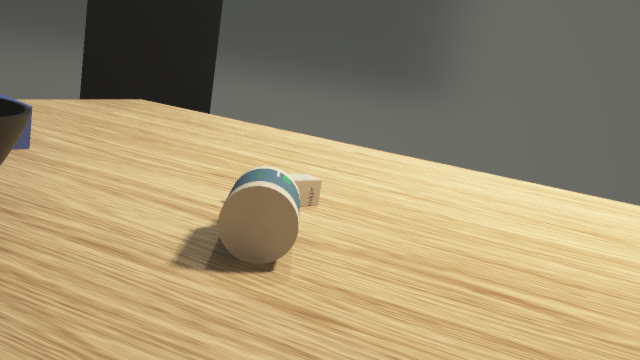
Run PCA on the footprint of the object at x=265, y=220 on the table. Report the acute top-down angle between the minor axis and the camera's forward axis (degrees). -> About 89 degrees.
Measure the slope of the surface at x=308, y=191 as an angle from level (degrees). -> About 90 degrees.
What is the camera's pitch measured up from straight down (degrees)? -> About 79 degrees.
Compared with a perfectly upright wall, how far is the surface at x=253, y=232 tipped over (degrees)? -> About 0 degrees.
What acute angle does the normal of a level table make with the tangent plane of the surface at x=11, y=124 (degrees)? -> About 14 degrees.
